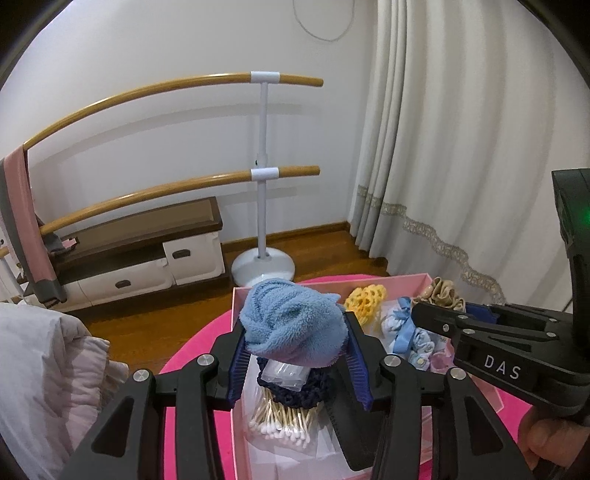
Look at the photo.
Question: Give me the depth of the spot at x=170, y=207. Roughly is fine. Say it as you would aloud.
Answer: one hundred fifteen centimetres

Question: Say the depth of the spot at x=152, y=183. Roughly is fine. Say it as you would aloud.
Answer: one hundred one centimetres

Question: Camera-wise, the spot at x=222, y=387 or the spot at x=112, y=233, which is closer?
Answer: the spot at x=222, y=387

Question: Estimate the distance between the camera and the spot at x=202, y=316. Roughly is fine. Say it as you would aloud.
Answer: one hundred seventeen centimetres

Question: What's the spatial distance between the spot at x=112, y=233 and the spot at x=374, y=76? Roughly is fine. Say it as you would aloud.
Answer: one hundred seventy-seven centimetres

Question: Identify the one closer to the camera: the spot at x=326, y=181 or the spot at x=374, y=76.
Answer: the spot at x=374, y=76

